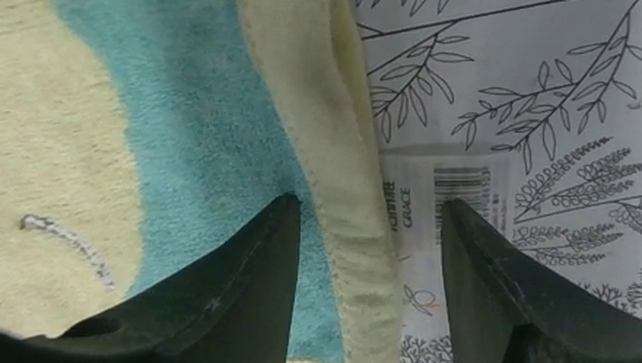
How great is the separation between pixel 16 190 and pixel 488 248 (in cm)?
11.8

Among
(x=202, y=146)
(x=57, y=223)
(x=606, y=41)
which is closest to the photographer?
(x=606, y=41)

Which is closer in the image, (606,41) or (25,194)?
(606,41)

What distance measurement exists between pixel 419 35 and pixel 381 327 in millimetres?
79

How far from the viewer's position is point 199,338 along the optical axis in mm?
69

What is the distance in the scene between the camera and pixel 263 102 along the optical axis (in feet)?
0.44

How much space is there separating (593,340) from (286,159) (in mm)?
88

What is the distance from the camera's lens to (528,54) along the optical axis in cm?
12.8

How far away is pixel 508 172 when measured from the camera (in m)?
0.15

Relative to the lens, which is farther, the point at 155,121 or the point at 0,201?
the point at 0,201

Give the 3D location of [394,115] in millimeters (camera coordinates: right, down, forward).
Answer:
(17, -15, 142)

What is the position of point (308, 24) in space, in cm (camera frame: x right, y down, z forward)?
(-0.2, -3.0, 11.9)

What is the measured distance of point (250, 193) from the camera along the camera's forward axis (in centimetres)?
15.1

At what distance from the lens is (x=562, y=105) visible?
0.13 metres

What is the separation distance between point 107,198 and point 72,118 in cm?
2.3

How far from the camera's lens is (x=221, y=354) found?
75 mm

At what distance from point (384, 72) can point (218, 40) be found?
0.04 m

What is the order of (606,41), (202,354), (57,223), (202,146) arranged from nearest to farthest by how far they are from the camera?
(202,354) → (606,41) → (202,146) → (57,223)

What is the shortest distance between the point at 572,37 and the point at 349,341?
0.10 meters

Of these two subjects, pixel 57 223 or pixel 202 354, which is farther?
pixel 57 223

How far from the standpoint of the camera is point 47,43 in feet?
0.44

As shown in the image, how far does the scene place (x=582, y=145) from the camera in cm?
13.9

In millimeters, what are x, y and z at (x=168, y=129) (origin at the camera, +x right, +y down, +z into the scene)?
(-34, -12, 144)
